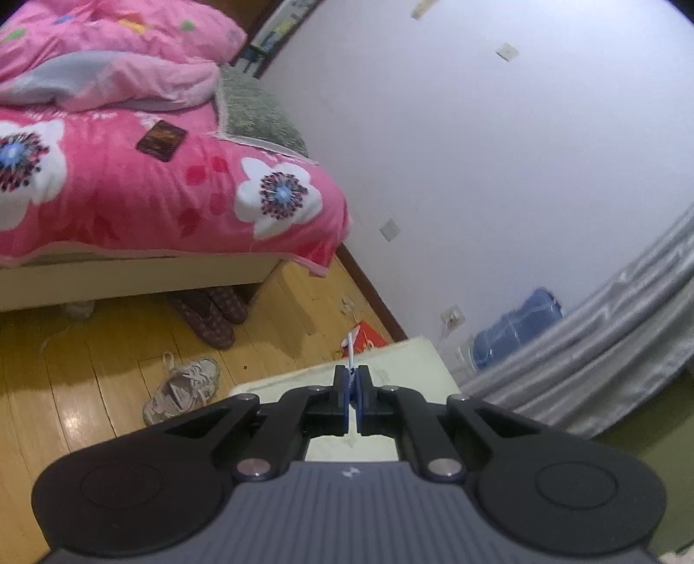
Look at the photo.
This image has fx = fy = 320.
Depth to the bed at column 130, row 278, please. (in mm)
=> approximately 640 mm
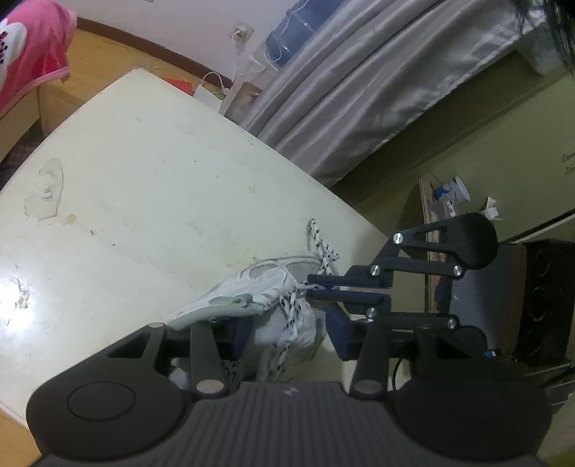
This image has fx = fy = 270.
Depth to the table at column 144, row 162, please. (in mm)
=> approximately 224 mm
